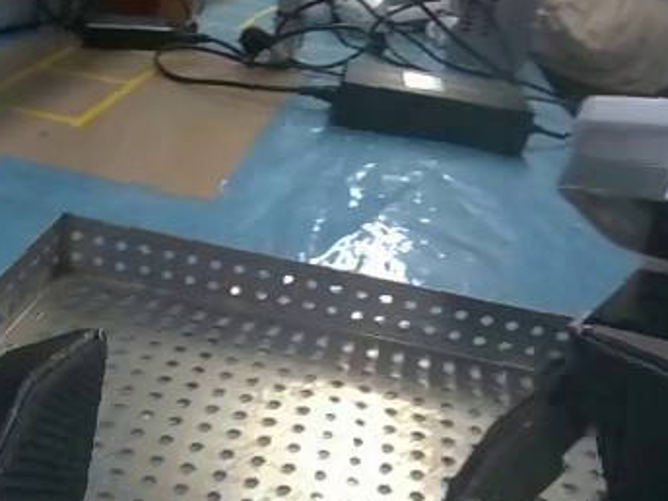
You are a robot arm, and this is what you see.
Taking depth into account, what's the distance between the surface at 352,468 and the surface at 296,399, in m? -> 0.054 meters
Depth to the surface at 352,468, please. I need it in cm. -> 35.4 centimeters
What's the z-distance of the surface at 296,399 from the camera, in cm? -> 39.3 centimeters
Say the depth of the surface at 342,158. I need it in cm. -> 72.1 centimeters
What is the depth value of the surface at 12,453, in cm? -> 6.8 centimeters
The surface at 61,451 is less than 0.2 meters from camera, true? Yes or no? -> yes
